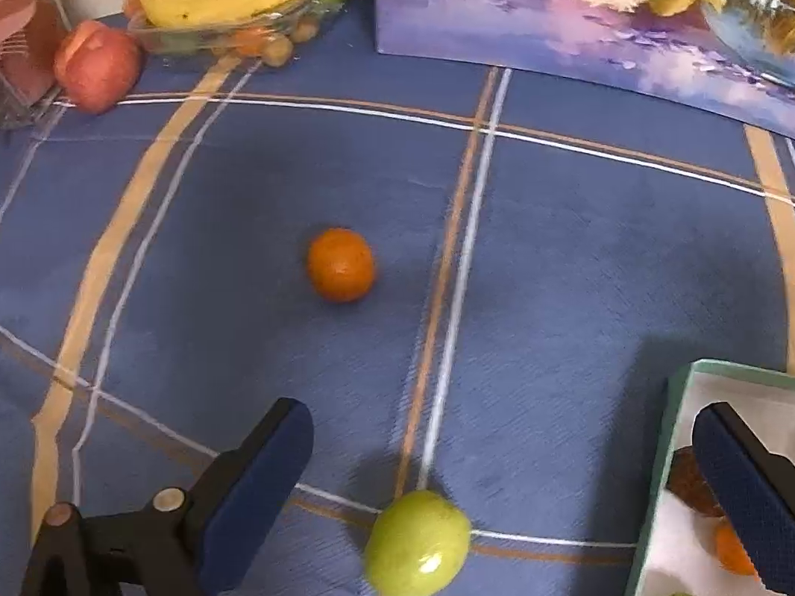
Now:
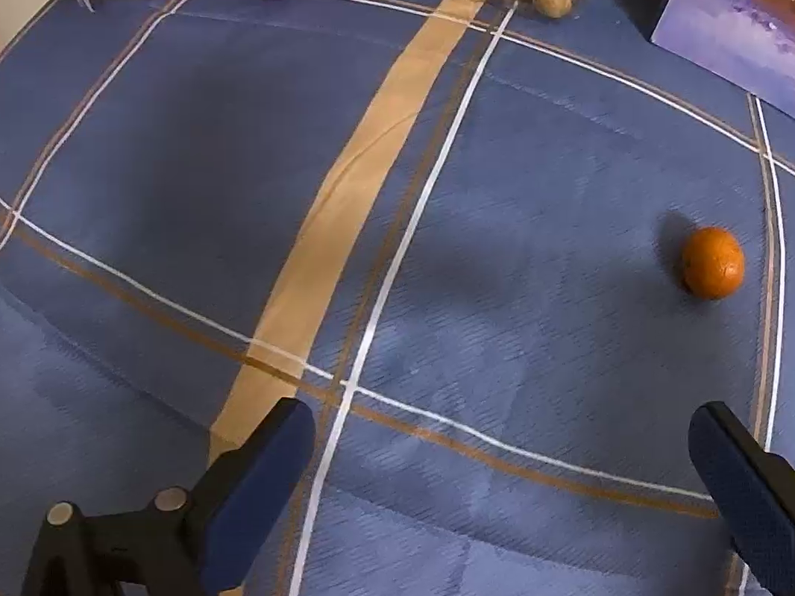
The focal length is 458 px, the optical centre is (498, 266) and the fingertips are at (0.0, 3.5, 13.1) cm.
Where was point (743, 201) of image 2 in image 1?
[423, 191]
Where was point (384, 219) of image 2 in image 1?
[118, 277]
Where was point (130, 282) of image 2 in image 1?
[11, 337]
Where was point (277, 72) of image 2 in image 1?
[76, 182]
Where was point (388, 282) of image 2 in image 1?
[115, 319]
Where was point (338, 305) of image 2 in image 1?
[93, 337]
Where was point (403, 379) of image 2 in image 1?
[120, 384]
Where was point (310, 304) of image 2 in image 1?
[80, 339]
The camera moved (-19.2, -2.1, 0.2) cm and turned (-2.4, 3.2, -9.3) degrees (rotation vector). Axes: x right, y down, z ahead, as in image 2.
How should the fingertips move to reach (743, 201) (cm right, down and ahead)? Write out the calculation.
In image 1: (423, 191)
Lens distortion: too large to triangulate
Depth ≈ 24.6 cm
Right of the camera ≈ 14.8 cm
Down from the camera ≈ -3.9 cm
From the fingertips = (right, down, depth) - fingertips = (14.8, -3.9, 24.6) - (0.0, 3.5, 13.1) = (14.8, -7.4, 11.5) cm
Between the fingers? no
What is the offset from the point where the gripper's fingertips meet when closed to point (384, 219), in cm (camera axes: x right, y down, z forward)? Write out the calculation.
In image 1: (118, 277)
Lens distortion: too large to triangulate
Depth ≈ 19.4 cm
Right of the camera = (x - centre x) * depth / focal length = (384 - 498) * 19.4 / 458 = -4.8 cm
Down from the camera = (y - centre y) * depth / focal length = (219 - 266) * 19.4 / 458 = -2.0 cm
From the fingertips = (right, down, depth) - fingertips = (-4.8, -2.0, 19.4) - (0.0, 3.5, 13.1) = (-4.8, -5.5, 6.3) cm
Between the fingers? no
